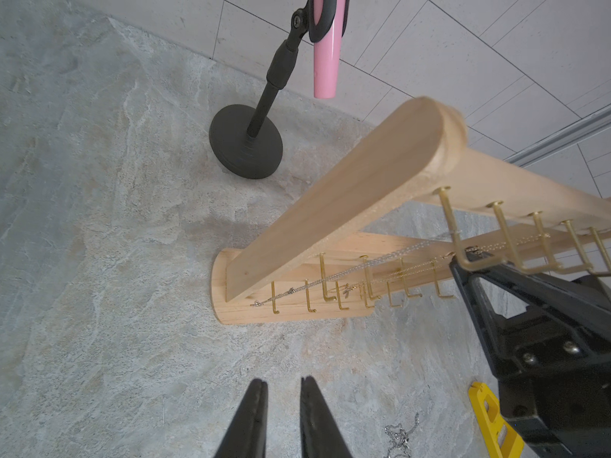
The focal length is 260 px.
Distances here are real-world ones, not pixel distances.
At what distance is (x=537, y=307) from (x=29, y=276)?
1.306 feet

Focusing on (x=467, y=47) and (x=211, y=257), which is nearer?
(x=211, y=257)

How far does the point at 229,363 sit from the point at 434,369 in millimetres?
342

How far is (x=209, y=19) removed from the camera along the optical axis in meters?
0.38

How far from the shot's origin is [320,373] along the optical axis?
0.33 metres

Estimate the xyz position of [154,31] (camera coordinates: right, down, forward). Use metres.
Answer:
(-0.223, -0.271, 0.371)

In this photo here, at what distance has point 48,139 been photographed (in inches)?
10.11

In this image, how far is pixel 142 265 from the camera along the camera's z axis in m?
0.26

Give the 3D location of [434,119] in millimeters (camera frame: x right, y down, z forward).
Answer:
(38, -30, 81)

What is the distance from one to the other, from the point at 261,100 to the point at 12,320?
0.32 meters

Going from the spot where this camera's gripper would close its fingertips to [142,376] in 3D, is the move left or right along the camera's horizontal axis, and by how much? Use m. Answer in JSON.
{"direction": "left", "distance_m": 0.152}

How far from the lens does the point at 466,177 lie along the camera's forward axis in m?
0.10

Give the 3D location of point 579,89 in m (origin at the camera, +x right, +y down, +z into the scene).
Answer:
(0.524, -0.250, 0.553)

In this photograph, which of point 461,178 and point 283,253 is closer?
point 461,178

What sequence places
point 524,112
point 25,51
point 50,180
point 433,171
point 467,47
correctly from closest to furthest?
1. point 433,171
2. point 50,180
3. point 25,51
4. point 467,47
5. point 524,112

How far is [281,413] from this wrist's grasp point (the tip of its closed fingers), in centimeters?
24.5

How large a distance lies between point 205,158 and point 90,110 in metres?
0.14

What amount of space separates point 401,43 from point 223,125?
1.054 ft

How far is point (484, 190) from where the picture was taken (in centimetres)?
11.3

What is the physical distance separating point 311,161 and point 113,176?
0.29m

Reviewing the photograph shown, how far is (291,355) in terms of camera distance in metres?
0.32

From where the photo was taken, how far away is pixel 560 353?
0.541 ft

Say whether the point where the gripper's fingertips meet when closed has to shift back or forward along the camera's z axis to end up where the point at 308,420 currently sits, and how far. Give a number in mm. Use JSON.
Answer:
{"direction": "back", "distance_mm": 25}

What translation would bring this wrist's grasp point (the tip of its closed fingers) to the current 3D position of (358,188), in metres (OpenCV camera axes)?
(0.029, -0.069, 0.014)

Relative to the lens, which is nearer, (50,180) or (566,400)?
(566,400)

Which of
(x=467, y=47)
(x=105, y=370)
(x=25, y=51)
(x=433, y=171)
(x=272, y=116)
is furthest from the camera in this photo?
(x=467, y=47)

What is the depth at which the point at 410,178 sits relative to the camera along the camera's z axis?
8.8 centimetres
